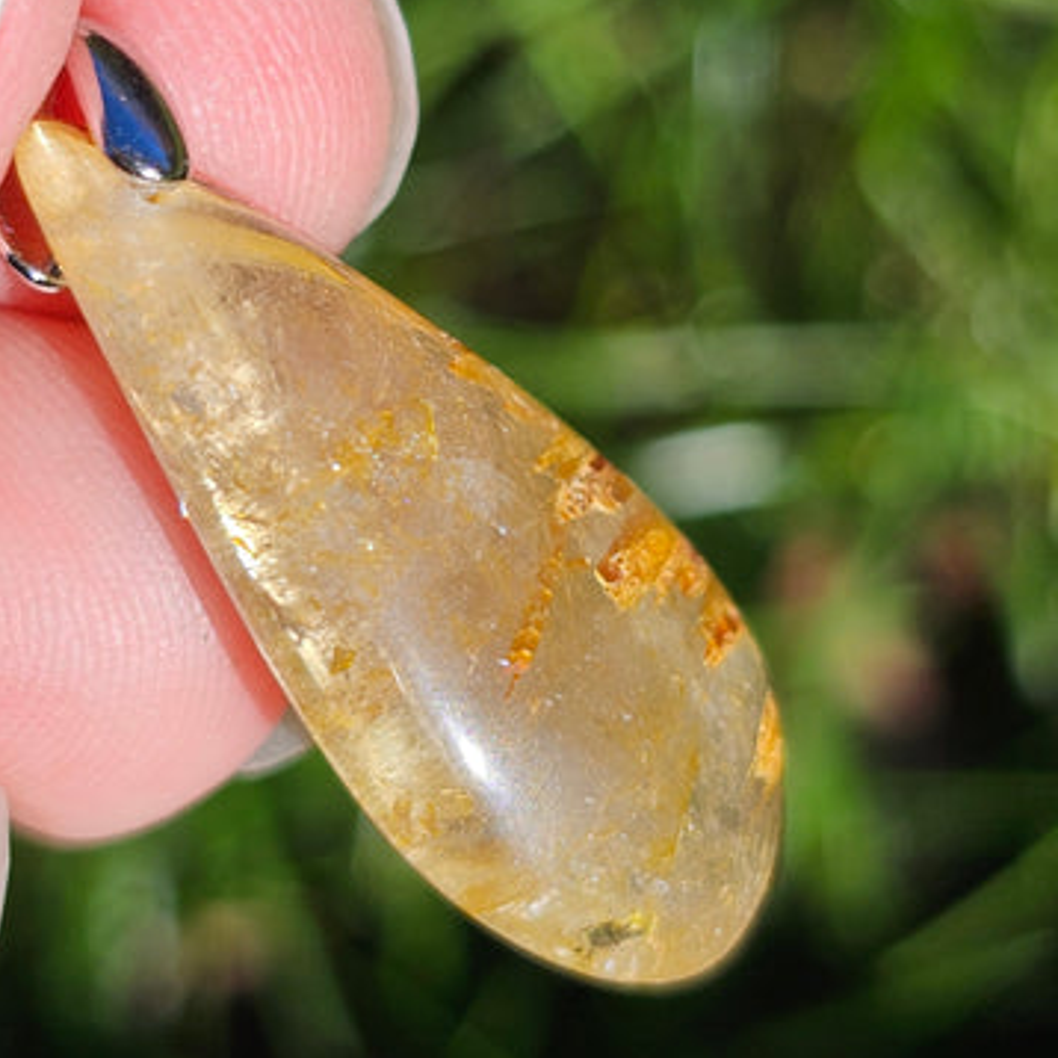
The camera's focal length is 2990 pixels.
the pendant @ (435,568) real width:
1 cm
the pendant @ (435,568) length estimate:
3 cm
the pendant @ (435,568) depth from viewpoint:
8 cm
